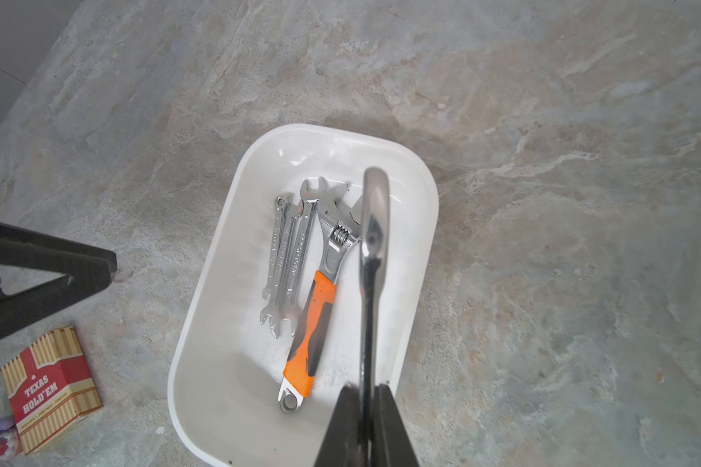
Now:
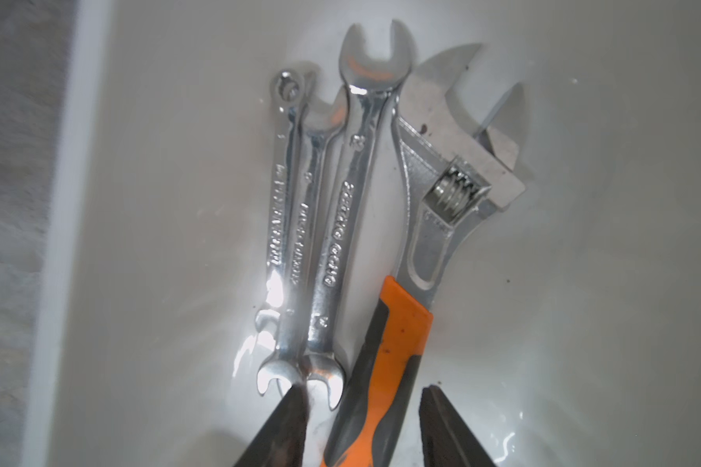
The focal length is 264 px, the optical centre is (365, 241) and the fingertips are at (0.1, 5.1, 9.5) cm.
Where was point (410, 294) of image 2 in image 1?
[325, 276]
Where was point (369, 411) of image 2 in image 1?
[307, 330]
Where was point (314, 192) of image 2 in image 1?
[289, 238]
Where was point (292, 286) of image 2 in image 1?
[278, 275]
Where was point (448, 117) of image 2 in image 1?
[335, 207]
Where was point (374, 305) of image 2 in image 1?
[311, 282]
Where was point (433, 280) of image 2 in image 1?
[335, 270]
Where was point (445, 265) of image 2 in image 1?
[339, 263]
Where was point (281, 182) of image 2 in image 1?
[276, 234]
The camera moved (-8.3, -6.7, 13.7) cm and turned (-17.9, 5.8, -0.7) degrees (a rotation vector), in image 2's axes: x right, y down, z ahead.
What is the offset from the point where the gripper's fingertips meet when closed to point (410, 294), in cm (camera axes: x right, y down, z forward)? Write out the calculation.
In image 1: (325, 276)
Lens distortion: small
With the camera's turn undone = (325, 276) rotated by (17.9, -5.8, 0.7) degrees = (297, 192)
Disparity in x = 297 - 410 = -113 px
Pixels from centre = 297 - 365 = -68 px
Depth = (focal length · move right - pixels from centre · move ahead) / disparity = (264 · (-8.3) - (-68) · 13.7) / (-113) = (-2191.2 - (-931.6)) / (-113) = -1259.6 / (-113) = 11.1 cm
Right of the camera = (x - centre x) · depth / focal length = (410 - 365) · 11.1 / 264 = 1.9 cm
Down from the camera = (y - centre y) · depth / focal length = (294 - 241) · 11.1 / 264 = 2.2 cm
From the fingertips = (right, down, depth) - fingertips = (1.9, 2.2, 11.1) - (0.1, 5.1, 9.5) = (1.8, -2.9, 1.6) cm
Between the fingers? no
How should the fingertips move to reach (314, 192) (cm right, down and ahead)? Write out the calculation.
In image 1: (289, 238)
Lens distortion: small
With the camera's turn undone = (289, 238) rotated by (17.9, -5.8, 0.7) degrees = (254, 149)
Disparity in x = 254 - 314 = -60 px
Pixels from centre = 254 - 365 = -111 px
Depth = (focal length · move right - pixels from centre · move ahead) / disparity = (264 · (-8.3) - (-111) · 13.7) / (-60) = (-2191.2 - (-1520.7)) / (-60) = -670.5 / (-60) = 11.2 cm
Right of the camera ≈ -2.2 cm
Down from the camera ≈ -1.9 cm
From the fingertips = (right, down, depth) - fingertips = (-2.2, -1.9, 11.2) - (0.1, 5.1, 9.5) = (-2.3, -7.0, 1.7) cm
Between the fingers? no
